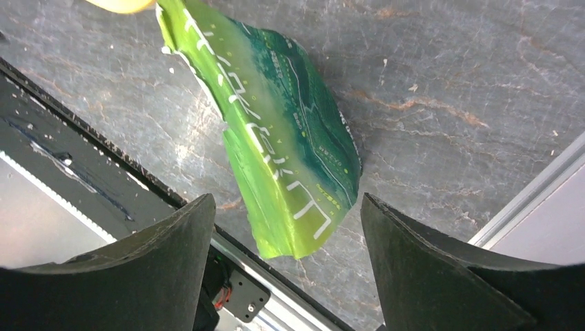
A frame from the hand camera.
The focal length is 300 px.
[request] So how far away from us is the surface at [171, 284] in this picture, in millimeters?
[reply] 95
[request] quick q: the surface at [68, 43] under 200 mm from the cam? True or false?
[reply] false
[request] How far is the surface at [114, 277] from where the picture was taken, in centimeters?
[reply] 6.5
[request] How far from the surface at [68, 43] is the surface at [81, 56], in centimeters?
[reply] 2.7
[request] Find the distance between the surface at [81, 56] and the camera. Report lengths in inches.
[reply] 17.2
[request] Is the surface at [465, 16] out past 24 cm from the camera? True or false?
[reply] true
